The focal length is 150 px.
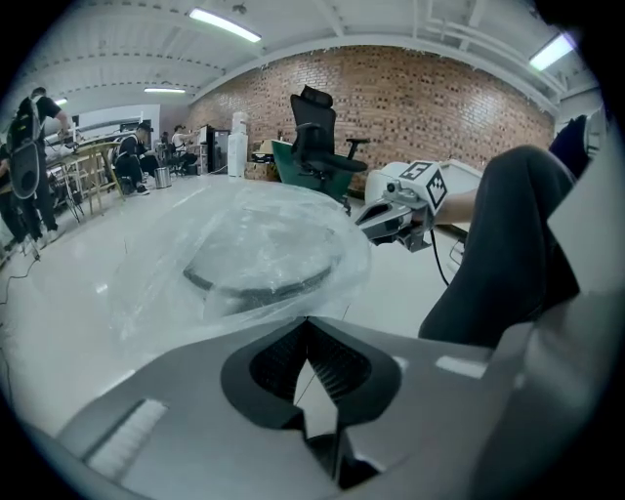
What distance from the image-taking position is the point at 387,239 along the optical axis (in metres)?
0.29

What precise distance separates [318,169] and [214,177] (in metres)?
2.58

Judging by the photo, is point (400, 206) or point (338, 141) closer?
point (400, 206)

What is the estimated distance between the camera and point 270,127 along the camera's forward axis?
2227 mm

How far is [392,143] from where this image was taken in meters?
1.55

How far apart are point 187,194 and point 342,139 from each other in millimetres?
2139

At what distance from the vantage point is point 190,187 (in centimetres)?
159.6

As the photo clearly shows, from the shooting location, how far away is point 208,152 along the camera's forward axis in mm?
2776

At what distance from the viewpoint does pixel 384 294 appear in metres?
0.52

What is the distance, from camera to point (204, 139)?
2614 millimetres

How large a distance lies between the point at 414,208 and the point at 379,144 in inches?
83.61

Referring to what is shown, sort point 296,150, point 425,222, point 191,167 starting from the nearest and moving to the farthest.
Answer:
point 425,222 < point 296,150 < point 191,167

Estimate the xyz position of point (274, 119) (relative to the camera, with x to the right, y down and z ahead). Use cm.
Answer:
(-59.6, -233.0, 213.0)

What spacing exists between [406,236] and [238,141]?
3.21 meters

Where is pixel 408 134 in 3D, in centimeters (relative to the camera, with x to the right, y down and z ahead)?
(130.4, -148.3, 140.5)

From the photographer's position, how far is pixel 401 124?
138.7 cm

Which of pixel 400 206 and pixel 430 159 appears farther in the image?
pixel 430 159

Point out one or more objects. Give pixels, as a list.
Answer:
- wastebasket (264, 278)
